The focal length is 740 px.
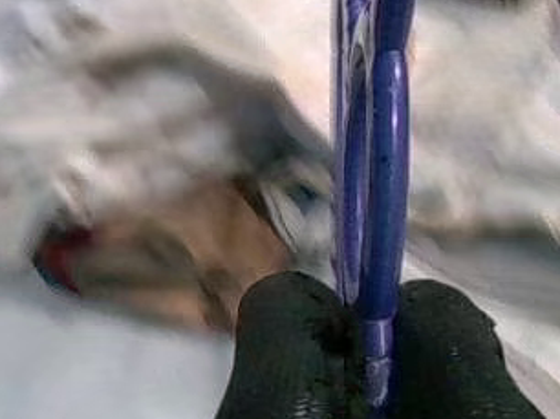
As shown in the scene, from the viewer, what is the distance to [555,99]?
0.405 metres

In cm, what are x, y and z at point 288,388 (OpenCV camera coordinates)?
(0.1, 1.7, 6.9)

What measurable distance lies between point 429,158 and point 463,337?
1.020ft

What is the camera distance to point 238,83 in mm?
328

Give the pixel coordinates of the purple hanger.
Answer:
[381,90]

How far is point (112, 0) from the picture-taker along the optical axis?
34.9 cm

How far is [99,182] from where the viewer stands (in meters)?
0.308

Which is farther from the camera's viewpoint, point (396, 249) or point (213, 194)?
point (213, 194)

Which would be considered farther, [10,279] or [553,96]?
[553,96]

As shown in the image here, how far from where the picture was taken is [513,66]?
1.410 feet

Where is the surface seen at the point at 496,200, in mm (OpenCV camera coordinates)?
(98, -4, 333)

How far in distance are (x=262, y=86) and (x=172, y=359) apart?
0.125 meters

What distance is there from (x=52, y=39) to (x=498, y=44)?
0.264 metres

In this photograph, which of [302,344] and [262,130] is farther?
[262,130]

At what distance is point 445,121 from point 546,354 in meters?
0.159

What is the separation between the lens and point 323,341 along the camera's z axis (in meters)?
0.078

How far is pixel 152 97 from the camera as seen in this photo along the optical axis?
0.331 m

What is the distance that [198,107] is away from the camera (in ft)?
1.102
